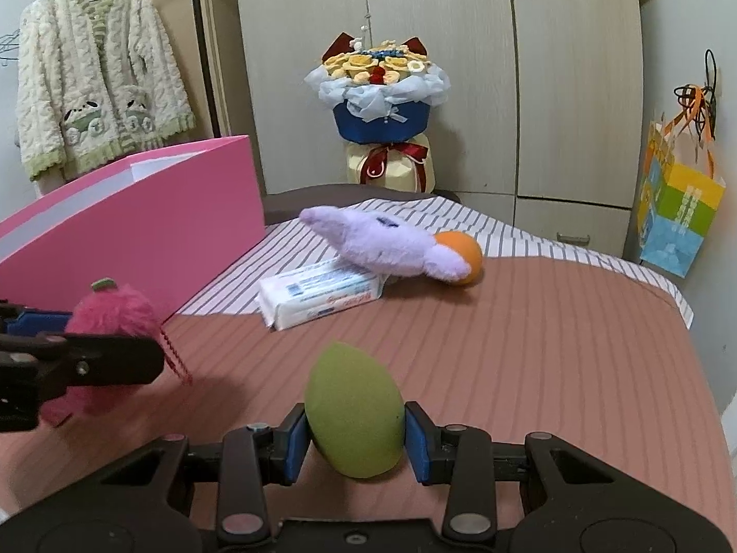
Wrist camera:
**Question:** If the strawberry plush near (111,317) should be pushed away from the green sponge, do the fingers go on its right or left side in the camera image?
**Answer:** Right.

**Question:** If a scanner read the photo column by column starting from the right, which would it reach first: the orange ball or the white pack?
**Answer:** The orange ball.

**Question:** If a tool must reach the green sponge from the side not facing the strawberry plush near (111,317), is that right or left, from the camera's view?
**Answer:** Right.

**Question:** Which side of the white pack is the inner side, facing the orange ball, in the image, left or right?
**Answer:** Right.

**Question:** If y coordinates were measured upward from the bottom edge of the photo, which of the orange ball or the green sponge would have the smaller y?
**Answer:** The green sponge.

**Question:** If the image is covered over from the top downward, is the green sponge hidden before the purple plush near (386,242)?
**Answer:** No.

